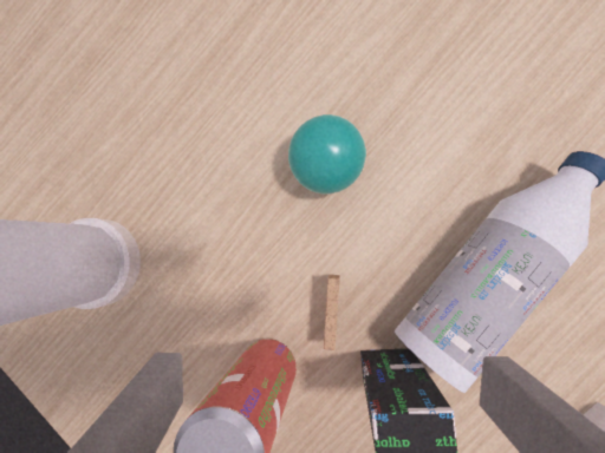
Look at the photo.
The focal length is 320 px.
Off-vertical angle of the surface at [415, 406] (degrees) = 1
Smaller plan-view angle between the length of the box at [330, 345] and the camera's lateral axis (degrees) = 86
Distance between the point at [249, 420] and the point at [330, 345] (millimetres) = 105
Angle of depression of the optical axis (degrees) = 83
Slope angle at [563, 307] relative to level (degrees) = 0
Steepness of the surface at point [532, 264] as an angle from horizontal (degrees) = 0
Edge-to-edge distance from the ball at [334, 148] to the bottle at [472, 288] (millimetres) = 104
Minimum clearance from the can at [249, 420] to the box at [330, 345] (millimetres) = 34
